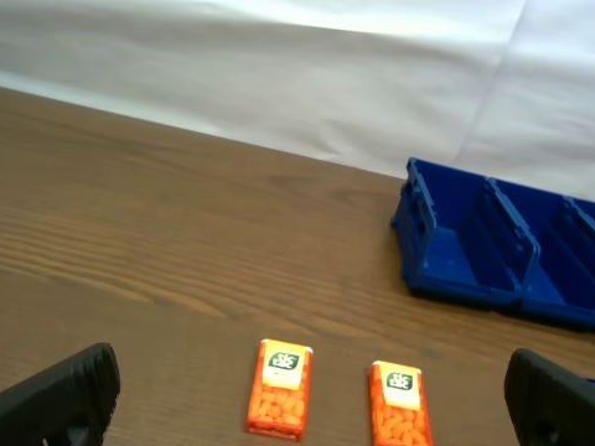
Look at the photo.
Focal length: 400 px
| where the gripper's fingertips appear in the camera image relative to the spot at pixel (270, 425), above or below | above |
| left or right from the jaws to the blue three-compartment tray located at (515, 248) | right |
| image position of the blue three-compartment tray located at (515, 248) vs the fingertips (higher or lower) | higher |
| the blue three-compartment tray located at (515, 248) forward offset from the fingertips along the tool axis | 26.4 cm |
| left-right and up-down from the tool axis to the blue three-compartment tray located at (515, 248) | right 18.0 cm, down 11.3 cm |
